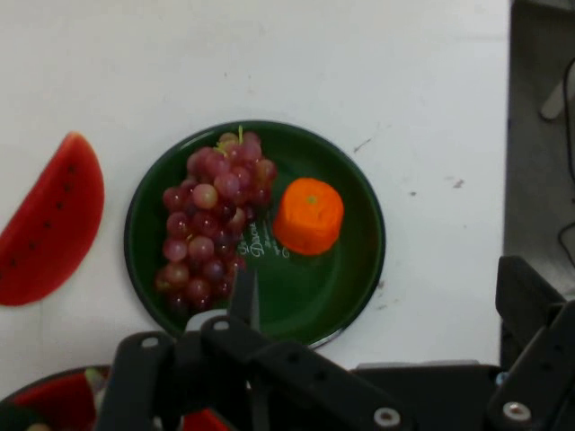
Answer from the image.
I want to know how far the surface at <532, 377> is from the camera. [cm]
10.2cm from the camera.
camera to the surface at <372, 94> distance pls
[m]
Estimated at 0.571m.
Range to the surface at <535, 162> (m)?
It's 1.226m away.
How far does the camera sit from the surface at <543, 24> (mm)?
I'd say 1402mm.
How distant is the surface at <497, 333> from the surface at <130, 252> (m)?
Straight line: 0.317m.
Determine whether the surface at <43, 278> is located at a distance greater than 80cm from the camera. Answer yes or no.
No
